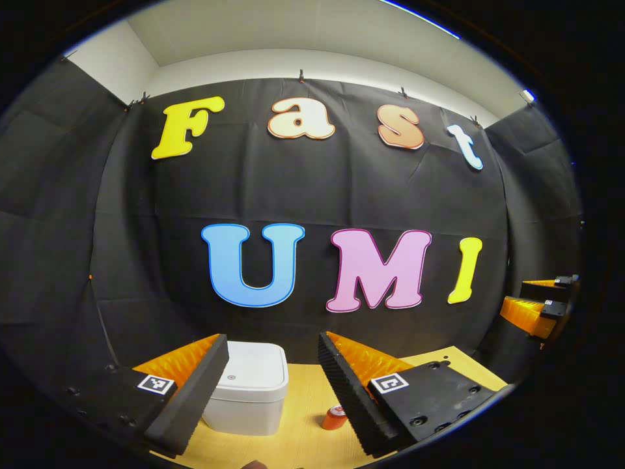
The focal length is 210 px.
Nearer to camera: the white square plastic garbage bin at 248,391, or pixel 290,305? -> the white square plastic garbage bin at 248,391
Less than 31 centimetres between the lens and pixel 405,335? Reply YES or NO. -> NO
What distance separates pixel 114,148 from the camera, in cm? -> 48.8 centimetres
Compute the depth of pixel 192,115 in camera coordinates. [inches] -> 25.2 inches
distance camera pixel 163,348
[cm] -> 61.7 centimetres
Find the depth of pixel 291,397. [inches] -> 19.1 inches
